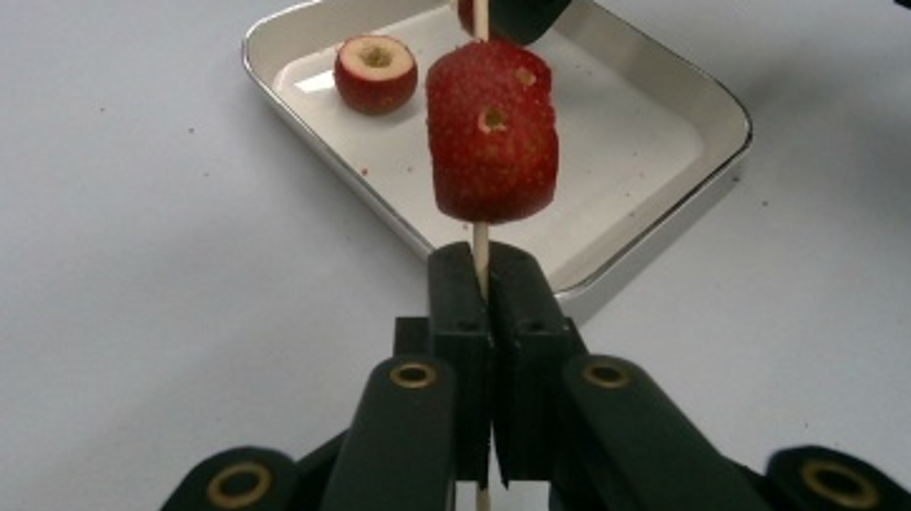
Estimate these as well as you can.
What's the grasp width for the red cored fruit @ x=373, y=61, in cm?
2.8 centimeters

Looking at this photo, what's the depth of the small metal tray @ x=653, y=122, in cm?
22.1 centimeters

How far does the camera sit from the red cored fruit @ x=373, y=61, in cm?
19.8 centimeters

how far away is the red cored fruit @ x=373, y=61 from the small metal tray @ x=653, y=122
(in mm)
115 millimeters

